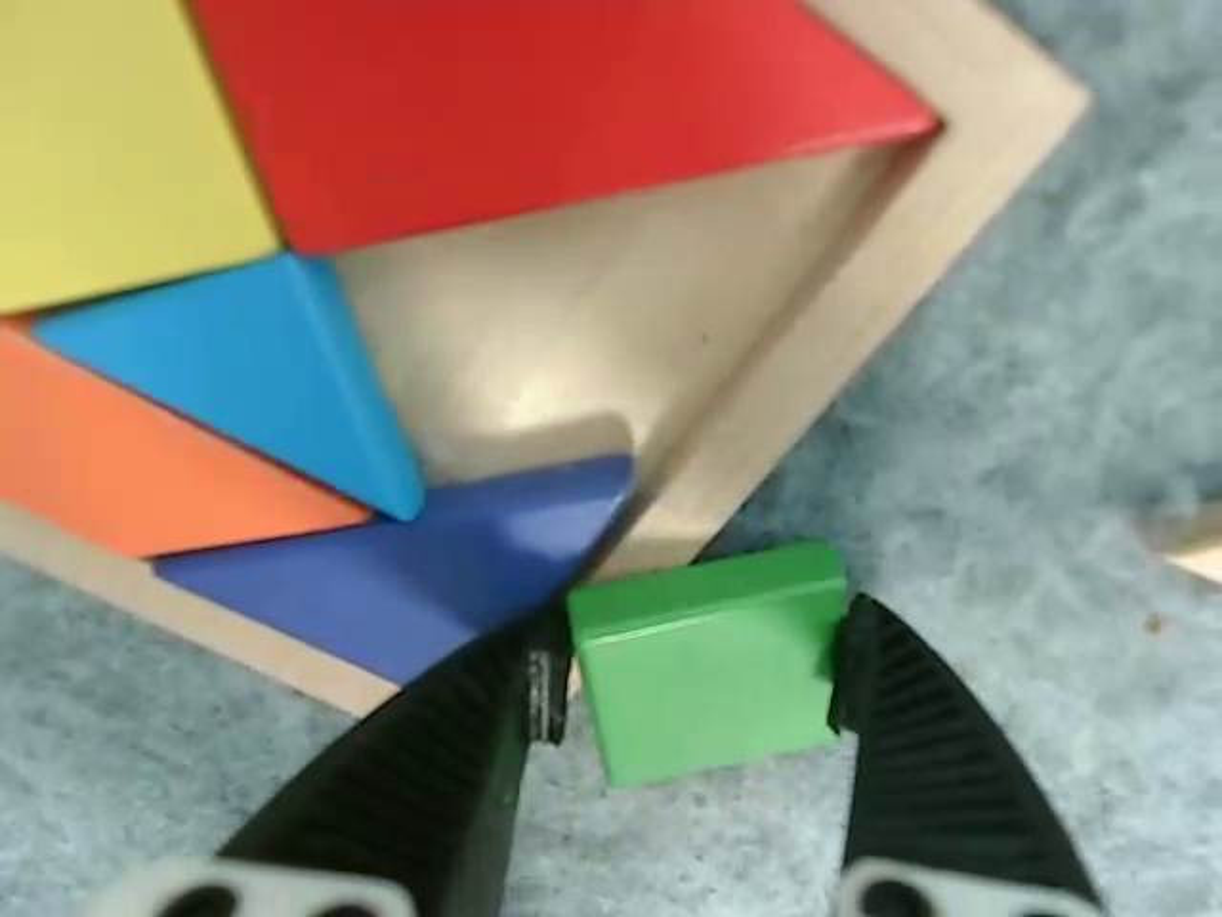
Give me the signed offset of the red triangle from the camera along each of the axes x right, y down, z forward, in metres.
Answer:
(-0.011, -0.032, 0.080)
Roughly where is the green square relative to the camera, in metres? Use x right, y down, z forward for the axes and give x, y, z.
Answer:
(0.010, 0.023, 0.108)
